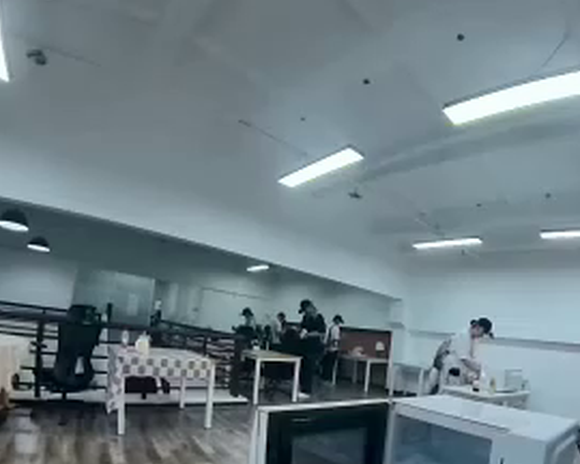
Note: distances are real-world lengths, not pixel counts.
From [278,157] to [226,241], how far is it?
1.350 metres

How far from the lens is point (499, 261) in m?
4.955

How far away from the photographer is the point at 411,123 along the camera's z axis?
3540 mm

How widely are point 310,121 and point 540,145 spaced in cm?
259.6

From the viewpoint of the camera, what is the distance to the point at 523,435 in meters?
0.385

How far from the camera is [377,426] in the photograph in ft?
2.228

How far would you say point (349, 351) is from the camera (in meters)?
5.809

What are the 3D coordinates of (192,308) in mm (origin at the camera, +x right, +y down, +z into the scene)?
(-1781, 1280, 5923)

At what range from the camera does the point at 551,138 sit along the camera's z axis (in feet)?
8.311

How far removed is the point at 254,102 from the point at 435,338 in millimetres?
4785

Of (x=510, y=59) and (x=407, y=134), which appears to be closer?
(x=510, y=59)

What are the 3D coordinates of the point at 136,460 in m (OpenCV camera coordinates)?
(-1.339, 1.644, 2.182)

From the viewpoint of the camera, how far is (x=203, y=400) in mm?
4044

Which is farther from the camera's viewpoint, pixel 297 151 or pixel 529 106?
pixel 297 151

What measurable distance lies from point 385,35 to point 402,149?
4.996ft

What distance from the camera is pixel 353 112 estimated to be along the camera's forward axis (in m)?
3.704

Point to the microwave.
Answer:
(490,445)

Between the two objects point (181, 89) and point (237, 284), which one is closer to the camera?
point (181, 89)
